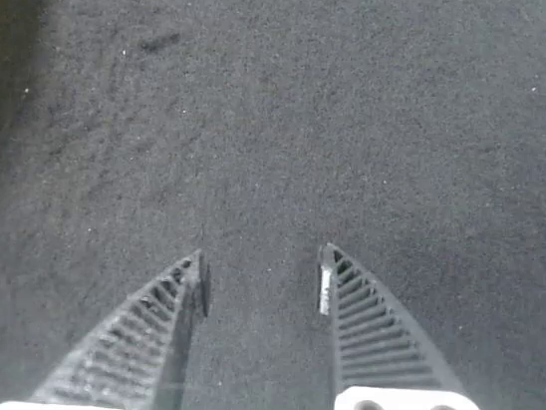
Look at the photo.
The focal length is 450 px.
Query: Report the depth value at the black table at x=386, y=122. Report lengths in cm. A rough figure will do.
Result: ~20 cm
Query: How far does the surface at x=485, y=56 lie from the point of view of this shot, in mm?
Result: ~205 mm
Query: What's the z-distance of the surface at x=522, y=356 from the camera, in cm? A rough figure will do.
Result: ~17 cm
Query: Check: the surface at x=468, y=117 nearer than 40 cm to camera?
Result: Yes
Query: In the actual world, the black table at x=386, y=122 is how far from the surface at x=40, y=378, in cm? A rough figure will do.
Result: ~18 cm
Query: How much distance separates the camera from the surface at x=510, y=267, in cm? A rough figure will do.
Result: ~18 cm
